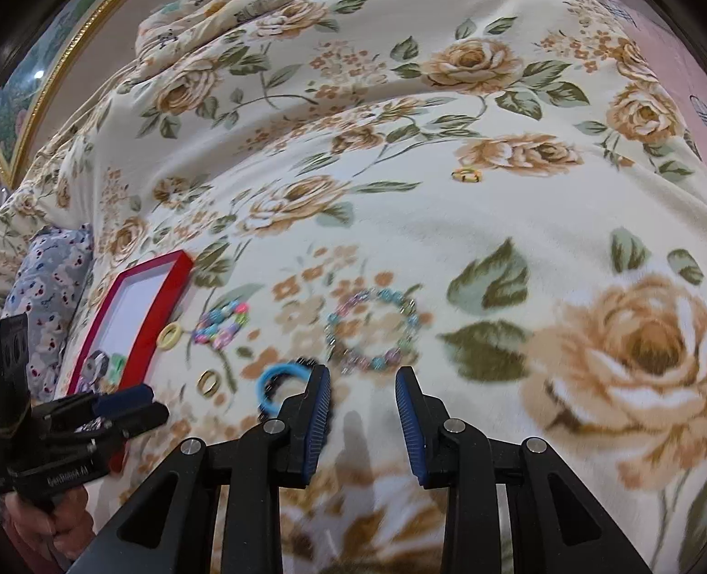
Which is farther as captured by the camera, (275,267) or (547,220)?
(275,267)

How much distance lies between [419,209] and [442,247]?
0.181 ft

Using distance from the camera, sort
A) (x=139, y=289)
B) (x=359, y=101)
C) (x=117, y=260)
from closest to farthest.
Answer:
(x=139, y=289) < (x=359, y=101) < (x=117, y=260)

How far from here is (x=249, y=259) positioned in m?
0.288

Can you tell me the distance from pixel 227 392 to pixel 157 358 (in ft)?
0.432

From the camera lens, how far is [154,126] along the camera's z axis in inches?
17.27

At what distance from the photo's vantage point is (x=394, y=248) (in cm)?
21.6

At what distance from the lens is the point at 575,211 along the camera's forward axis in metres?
0.173

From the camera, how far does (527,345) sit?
127mm

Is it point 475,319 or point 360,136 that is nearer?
point 475,319

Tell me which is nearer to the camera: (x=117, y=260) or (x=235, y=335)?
(x=235, y=335)

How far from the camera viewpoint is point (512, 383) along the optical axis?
0.383 ft

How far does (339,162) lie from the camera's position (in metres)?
0.363

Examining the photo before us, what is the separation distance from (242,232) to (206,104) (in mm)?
368

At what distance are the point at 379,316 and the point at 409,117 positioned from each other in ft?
1.182

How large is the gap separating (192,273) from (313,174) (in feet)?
0.697

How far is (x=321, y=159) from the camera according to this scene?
0.393m

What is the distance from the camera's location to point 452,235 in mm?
203

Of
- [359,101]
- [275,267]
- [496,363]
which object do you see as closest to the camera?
[496,363]

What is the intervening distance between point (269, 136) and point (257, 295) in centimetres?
39.9

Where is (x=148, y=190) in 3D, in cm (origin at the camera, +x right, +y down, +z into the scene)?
(-48.7, -23.7, 50.9)

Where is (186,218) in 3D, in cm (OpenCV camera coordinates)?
(-32.9, -13.9, 47.5)

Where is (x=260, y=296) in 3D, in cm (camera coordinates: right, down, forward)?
(-8.3, 0.8, 24.1)
